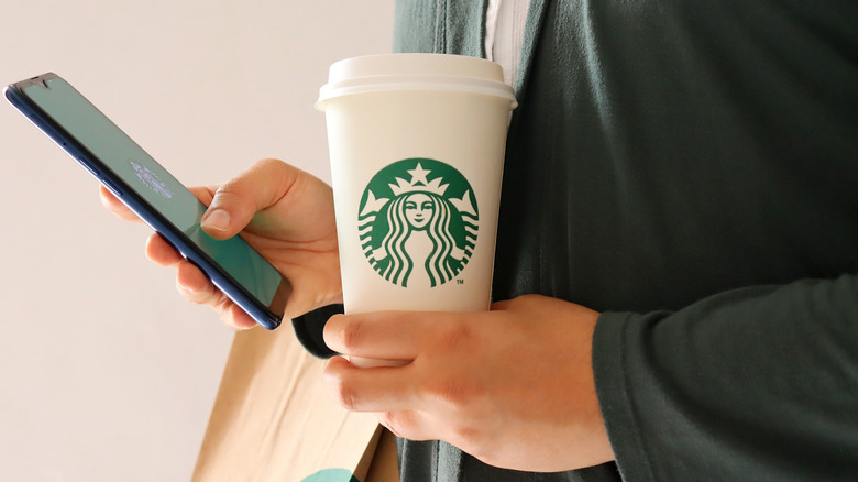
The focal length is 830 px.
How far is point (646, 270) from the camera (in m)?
0.37
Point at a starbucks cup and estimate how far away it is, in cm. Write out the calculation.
Position in the image: (417, 179)
Edge pixels: (382, 362), (417, 54)
Size in pixels = sqrt((417 - 382)^2 + (362 - 54)^2) = 310 px
Physical size: about 13.8 cm
Distance = focal length * physical size / size in pixels = 830 * 13.8 / 310 = 36.9 cm
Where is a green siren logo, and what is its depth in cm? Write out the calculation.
Position in the image: (418, 222)
Edge pixels: (416, 285), (420, 159)
Size in pixels = sqrt((420 - 416)^2 + (285 - 159)^2) = 126 px
Physical size: about 5.6 cm
Distance = focal length * physical size / size in pixels = 830 * 5.6 / 126 = 36.9 cm
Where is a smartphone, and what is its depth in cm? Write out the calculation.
Position in the image: (152, 194)
Edge pixels: (20, 81), (282, 313)
Size in pixels = sqrt((282 - 20)^2 + (313 - 81)^2) = 350 px
Physical size: about 16.6 cm
Distance = focal length * physical size / size in pixels = 830 * 16.6 / 350 = 39.4 cm
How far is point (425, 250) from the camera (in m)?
0.37
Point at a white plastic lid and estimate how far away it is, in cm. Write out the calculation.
Position in the image: (415, 76)
Edge pixels: (329, 76), (503, 76)
Size in pixels = 503 - 329 = 174 px
Physical size: about 7.6 cm
Distance = focal length * physical size / size in pixels = 830 * 7.6 / 174 = 36.3 cm
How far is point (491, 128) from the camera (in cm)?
37.3
